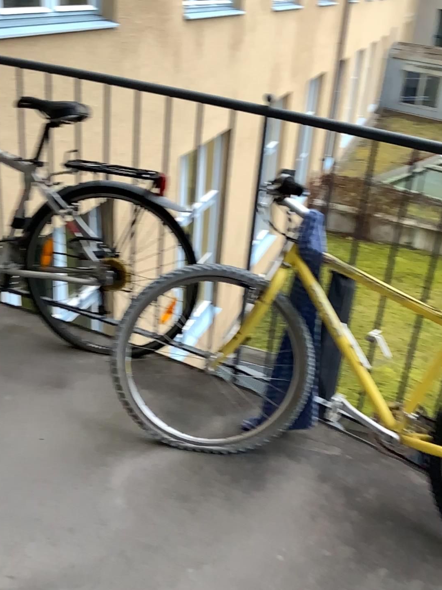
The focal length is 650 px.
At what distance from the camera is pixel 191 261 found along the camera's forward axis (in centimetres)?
218

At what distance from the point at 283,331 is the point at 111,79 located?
3.53 feet

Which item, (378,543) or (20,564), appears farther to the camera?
(378,543)

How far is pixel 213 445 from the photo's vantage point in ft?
6.85

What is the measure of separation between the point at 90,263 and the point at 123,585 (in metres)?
1.22

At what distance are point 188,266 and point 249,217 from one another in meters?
0.31

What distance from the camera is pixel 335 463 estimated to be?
209cm

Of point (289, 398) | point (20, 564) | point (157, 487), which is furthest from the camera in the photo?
point (289, 398)

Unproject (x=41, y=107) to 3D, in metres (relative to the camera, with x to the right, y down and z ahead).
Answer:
(-0.62, -0.65, 2.28)

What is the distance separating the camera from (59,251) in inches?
98.9

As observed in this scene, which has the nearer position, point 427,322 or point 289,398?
point 427,322

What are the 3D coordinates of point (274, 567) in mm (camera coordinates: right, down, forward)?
(140, 716, 1703)

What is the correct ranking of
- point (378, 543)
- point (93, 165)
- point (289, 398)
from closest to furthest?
point (378, 543) → point (289, 398) → point (93, 165)

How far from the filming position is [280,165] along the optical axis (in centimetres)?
210

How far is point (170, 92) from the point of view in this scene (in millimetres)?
2220

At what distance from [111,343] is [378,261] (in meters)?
0.89

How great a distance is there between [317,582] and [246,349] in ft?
2.35

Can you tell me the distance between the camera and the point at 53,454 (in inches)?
80.4

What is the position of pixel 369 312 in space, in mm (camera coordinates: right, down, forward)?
(429, 52, 1865)

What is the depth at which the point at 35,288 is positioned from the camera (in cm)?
278

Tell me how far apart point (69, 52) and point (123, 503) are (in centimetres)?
382

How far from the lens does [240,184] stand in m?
2.25

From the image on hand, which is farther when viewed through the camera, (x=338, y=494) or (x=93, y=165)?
(x=93, y=165)
